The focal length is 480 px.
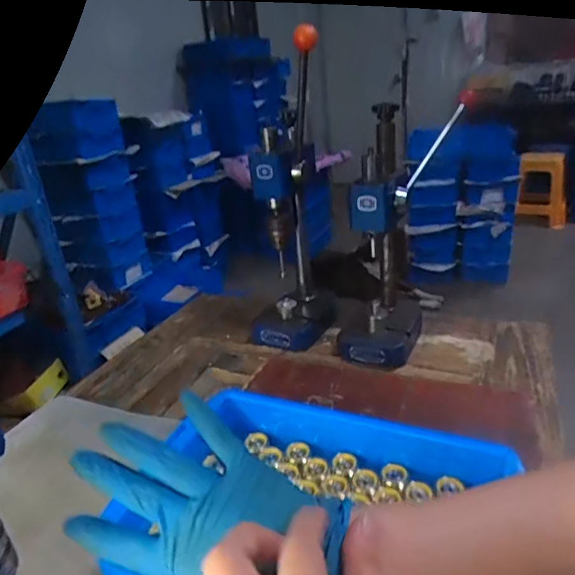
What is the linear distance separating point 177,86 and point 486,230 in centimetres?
164.6

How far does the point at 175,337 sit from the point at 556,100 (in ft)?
6.687

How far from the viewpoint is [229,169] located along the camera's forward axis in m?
2.403

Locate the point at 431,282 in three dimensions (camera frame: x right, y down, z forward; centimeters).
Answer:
(65.3, -2.2, 218.0)

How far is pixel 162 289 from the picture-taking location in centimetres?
214.3

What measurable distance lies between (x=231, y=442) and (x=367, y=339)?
0.568 metres

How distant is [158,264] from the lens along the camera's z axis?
2.216 meters

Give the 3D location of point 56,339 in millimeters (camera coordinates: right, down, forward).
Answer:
(-710, 160, 1482)

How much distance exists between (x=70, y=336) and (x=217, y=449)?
1.321m

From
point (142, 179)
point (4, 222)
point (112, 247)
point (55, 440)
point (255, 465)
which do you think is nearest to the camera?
point (255, 465)

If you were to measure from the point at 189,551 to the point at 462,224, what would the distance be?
210.9cm

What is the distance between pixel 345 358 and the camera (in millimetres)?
863

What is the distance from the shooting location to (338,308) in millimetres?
1014

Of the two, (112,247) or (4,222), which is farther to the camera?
(112,247)

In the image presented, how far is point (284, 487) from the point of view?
0.281 m

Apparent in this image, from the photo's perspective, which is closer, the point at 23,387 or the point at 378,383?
the point at 378,383

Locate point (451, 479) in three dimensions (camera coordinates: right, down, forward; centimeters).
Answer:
(16.8, 19.6, 49.3)

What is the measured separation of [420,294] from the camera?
7.087 ft

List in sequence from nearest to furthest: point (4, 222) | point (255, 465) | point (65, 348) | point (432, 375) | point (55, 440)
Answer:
point (255, 465) → point (55, 440) → point (432, 375) → point (4, 222) → point (65, 348)

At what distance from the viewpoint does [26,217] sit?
1337 mm

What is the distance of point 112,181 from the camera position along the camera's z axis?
5.924ft

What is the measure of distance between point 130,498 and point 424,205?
206.3 cm

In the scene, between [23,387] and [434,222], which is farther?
[434,222]
